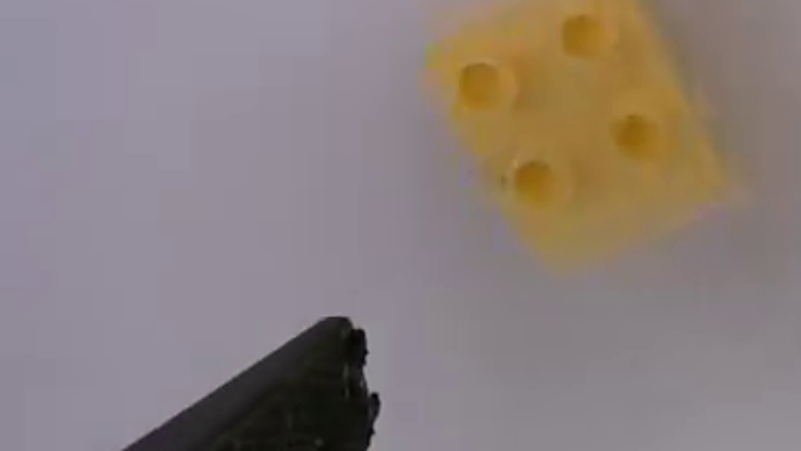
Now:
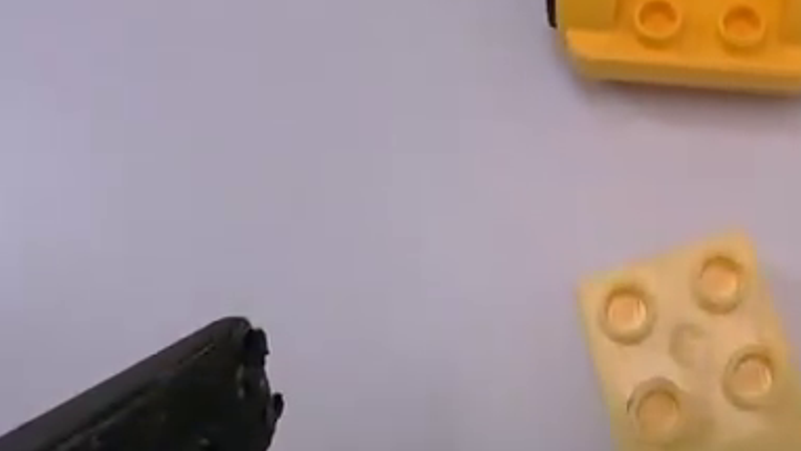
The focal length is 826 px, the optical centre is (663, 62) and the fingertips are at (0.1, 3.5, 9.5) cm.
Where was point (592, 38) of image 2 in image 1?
out of view
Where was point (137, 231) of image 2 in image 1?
out of view
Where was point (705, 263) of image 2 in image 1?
[566, 25]
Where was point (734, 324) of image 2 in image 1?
[610, 78]
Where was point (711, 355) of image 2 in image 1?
[588, 118]
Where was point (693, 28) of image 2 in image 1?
out of view
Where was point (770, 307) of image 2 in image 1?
[649, 58]
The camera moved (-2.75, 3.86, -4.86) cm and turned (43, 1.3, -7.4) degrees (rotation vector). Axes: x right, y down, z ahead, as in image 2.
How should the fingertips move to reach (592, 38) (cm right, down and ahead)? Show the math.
Same point in image 1: out of view, so can't triangulate
Depth ≈ 15.6 cm
Right of the camera = (x - centre x) · depth / focal length = (592 - 663) · 15.6 / 826 = -1.3 cm
Down from the camera = (y - centre y) · depth / focal length = (38 - 62) · 15.6 / 826 = -0.5 cm
From the fingertips = (right, down, depth) - fingertips = (-1.3, -0.5, 15.6) - (0.1, 3.5, 9.5) = (-1.4, -4.0, 6.1) cm
Between the fingers? no
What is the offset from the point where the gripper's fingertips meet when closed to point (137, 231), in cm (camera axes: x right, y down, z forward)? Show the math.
Same point in image 1: out of view, so can't triangulate
Depth ≈ 15.7 cm
Right of the camera = (x - centre x) · depth / focal length = (137 - 663) · 15.7 / 826 = -10.0 cm
Down from the camera = (y - centre y) · depth / focal length = (231 - 62) · 15.7 / 826 = 3.2 cm
From the fingertips = (right, down, depth) - fingertips = (-10.0, 3.2, 15.7) - (0.1, 3.5, 9.5) = (-10.1, -0.3, 6.2) cm
Between the fingers? no
